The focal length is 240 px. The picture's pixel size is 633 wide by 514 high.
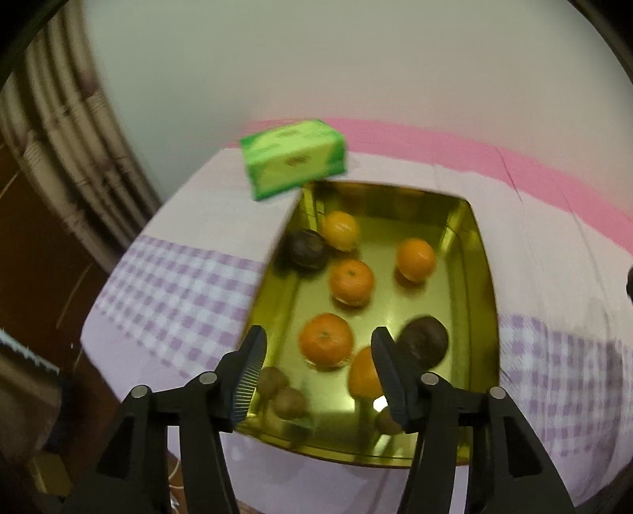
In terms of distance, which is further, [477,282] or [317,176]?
[317,176]

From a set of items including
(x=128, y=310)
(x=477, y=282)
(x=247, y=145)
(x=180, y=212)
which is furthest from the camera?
(x=180, y=212)

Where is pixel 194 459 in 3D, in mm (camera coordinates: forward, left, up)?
(41, 31, -48)

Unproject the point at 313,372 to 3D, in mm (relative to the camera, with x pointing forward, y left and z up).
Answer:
(178, 3, -82)

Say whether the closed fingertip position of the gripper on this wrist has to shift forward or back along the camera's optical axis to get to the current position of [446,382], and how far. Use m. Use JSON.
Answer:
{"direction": "back", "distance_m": 0.060}

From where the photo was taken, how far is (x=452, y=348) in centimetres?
17.3

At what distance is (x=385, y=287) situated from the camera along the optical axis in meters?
0.214

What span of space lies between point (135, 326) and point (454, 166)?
0.495m

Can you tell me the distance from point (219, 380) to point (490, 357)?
0.550ft

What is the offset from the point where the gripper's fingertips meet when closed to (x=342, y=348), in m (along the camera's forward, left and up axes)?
(0.032, -0.018, -0.021)

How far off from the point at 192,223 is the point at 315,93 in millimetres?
367

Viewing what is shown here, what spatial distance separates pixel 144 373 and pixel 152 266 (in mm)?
141

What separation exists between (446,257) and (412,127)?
1.100 feet

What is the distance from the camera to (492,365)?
0.124 m

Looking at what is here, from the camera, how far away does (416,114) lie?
38.0 centimetres

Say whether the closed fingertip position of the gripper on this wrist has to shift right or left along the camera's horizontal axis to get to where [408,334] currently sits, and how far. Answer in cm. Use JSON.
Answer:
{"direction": "right", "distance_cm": 6.7}

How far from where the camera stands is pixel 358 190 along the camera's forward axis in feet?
0.791

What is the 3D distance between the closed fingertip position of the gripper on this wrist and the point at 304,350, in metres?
0.045

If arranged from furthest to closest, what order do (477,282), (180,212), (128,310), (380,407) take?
(180,212)
(128,310)
(477,282)
(380,407)

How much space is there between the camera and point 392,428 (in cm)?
13.7

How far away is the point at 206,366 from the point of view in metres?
0.187

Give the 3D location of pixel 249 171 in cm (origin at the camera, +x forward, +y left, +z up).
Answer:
(27.1, 8.1, 11.7)

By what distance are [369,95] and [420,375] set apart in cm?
49.2

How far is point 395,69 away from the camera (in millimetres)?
319

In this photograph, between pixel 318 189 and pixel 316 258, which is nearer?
pixel 316 258

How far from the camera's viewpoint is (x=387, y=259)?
231 millimetres

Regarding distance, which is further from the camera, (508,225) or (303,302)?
(508,225)
